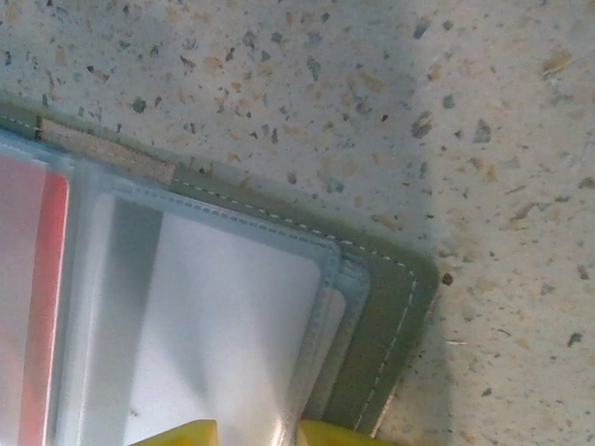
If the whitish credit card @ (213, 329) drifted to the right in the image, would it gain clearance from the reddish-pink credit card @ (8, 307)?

Yes

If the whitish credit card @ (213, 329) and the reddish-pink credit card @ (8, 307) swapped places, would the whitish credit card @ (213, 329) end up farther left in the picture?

Yes

